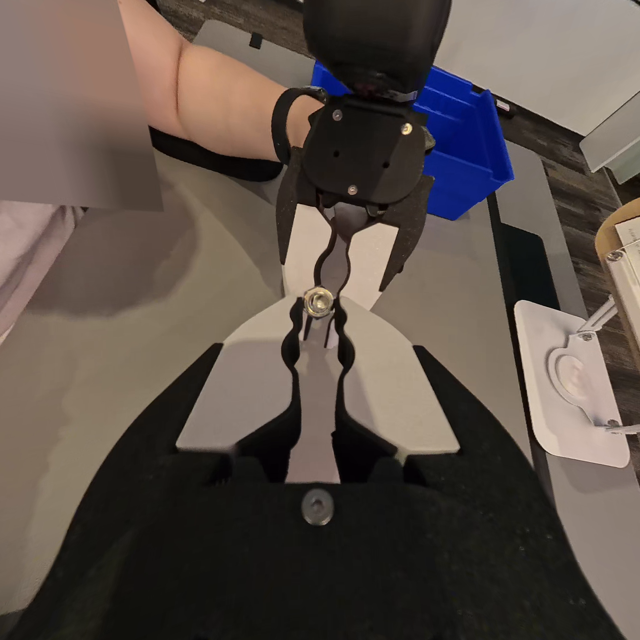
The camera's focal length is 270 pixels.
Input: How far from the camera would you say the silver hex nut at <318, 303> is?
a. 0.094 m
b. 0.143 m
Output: b. 0.143 m
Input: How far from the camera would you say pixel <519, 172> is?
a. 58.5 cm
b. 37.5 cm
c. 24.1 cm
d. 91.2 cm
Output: a. 58.5 cm
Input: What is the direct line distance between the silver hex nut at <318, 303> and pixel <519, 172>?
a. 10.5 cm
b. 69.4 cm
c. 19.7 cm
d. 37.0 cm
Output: b. 69.4 cm
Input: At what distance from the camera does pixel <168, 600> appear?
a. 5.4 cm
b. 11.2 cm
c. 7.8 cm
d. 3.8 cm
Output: d. 3.8 cm
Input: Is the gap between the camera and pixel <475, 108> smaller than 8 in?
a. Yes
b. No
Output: b. No
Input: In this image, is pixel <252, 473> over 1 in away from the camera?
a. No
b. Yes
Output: b. Yes
